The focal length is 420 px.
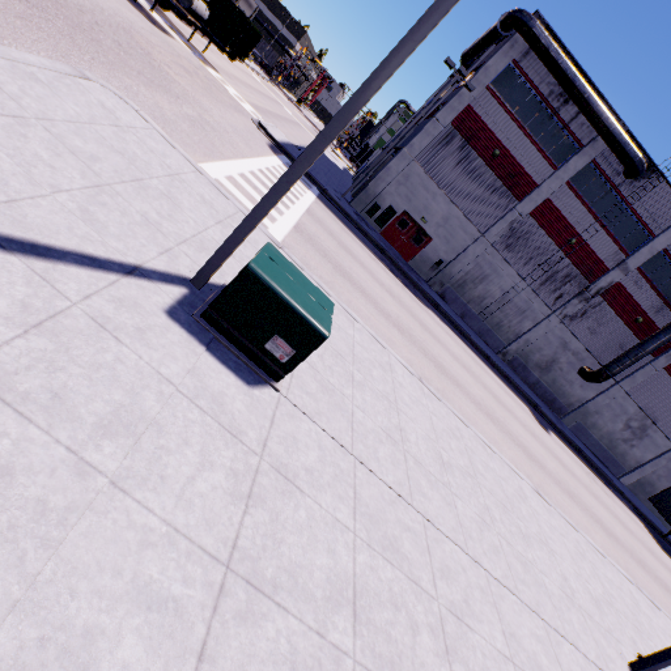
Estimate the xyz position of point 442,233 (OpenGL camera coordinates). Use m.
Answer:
(7.37, 7.18, -29.44)

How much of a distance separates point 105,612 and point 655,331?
36639 mm

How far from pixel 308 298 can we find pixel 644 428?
39370 mm

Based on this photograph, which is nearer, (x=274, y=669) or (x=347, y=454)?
(x=274, y=669)

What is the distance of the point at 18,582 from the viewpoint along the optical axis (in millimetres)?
2220

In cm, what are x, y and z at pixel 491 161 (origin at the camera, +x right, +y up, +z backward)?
(1001, 1136, -2743)

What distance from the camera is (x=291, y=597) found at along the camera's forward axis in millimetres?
3578

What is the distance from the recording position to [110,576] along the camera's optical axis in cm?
261

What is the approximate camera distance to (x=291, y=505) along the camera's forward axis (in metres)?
4.30

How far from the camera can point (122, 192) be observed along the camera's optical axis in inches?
230

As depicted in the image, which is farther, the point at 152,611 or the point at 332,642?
the point at 332,642

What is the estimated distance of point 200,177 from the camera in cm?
894

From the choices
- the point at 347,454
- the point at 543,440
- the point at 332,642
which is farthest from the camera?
the point at 543,440

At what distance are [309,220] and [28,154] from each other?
11.8 m

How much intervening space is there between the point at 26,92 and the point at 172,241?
118 inches

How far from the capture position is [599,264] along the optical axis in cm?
2998

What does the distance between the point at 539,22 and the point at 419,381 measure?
2503 cm

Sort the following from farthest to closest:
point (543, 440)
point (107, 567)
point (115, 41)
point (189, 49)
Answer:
point (189, 49) > point (543, 440) > point (115, 41) > point (107, 567)

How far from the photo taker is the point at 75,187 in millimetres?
5031

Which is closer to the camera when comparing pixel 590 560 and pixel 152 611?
pixel 152 611

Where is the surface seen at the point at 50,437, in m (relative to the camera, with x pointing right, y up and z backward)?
(-2.00, -0.71, -2.84)

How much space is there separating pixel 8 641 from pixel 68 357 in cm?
197

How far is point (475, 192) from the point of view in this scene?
2827 cm
